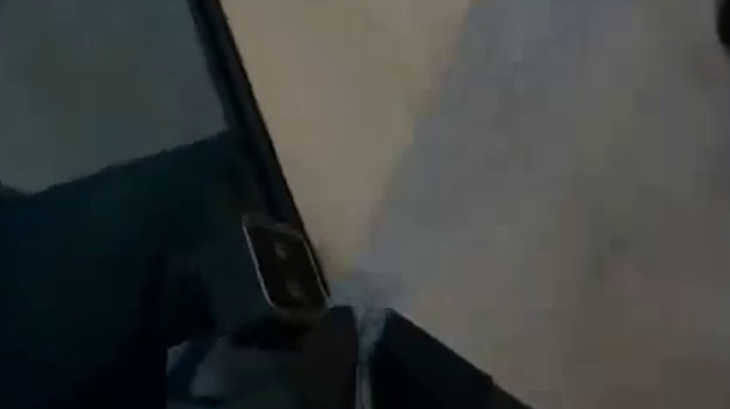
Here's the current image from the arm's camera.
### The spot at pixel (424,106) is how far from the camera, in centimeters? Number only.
26.8

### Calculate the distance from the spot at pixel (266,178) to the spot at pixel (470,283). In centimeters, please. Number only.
12.2

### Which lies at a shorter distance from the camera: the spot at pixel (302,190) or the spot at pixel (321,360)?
spot at pixel (321,360)

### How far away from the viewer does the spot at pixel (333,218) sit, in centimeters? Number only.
27.1

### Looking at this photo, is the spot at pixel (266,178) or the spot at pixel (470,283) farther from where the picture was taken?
spot at pixel (266,178)

